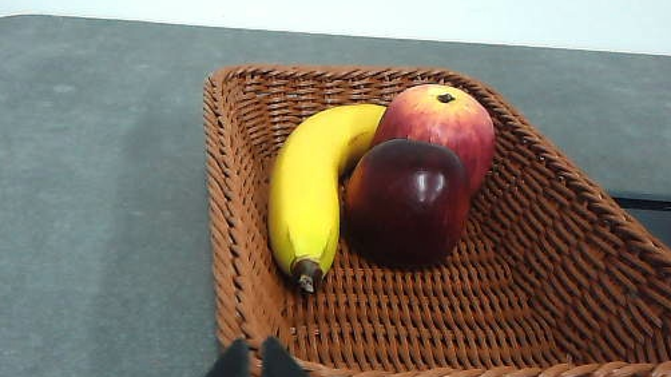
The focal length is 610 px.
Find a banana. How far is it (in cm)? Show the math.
Location: (328, 143)
Edges: (272, 174), (339, 197)
Size in pixels = sqrt((339 - 272)^2 + (197 - 174)^2) = 71 px
Real size ≈ 3.8 cm
Distance from the camera = focal length * real size / size in pixels = 610 * 3.8 / 71 = 32.6 cm
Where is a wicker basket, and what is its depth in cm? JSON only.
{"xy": [538, 336], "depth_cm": 28.8}
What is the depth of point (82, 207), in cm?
37.4
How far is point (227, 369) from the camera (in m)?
0.11
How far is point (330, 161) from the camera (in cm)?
34.3
